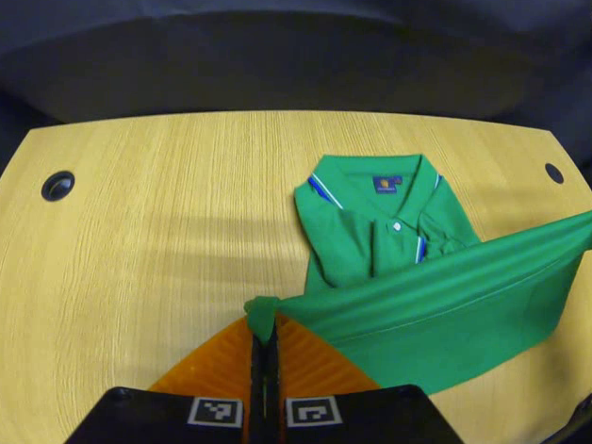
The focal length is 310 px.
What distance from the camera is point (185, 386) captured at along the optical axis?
79 millimetres

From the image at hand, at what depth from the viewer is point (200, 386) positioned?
0.080m

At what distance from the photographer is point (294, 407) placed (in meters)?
0.064

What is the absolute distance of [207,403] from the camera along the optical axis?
63mm

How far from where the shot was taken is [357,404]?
2.54 inches

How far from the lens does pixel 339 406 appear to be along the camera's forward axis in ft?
0.210

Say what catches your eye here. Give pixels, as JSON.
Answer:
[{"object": "green collared polo shirt", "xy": [386, 227]}]

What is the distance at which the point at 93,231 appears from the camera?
224 millimetres
